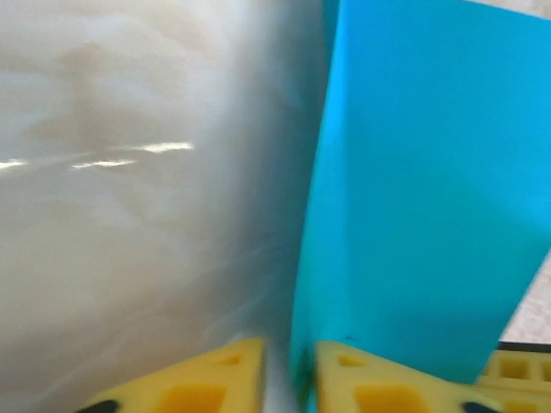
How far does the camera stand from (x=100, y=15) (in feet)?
0.24

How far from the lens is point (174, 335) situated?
9.1 cm

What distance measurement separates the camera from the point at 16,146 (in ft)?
0.22

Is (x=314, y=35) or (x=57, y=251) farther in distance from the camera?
(x=314, y=35)

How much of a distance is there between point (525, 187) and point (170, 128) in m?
0.08

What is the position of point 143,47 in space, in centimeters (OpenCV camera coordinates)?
(-2.5, -3.0, 7.8)

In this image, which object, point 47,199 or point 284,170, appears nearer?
point 47,199

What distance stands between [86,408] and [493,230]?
0.10 metres

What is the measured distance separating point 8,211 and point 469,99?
0.10m

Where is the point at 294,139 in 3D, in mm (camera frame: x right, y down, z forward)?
(5, -18, 109)

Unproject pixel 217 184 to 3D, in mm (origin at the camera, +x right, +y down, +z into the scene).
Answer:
(-13, -5, 94)

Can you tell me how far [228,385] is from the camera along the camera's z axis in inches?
2.77

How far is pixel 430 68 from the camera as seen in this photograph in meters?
0.09

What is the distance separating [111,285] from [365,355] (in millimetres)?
51

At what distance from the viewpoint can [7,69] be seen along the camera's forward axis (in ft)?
0.21

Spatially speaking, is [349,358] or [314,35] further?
[314,35]

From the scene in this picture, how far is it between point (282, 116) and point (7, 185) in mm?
62

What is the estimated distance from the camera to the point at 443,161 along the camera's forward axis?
0.10 m

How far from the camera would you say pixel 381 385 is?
0.07 metres

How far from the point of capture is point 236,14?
0.09 metres

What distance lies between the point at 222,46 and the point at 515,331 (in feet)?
0.95
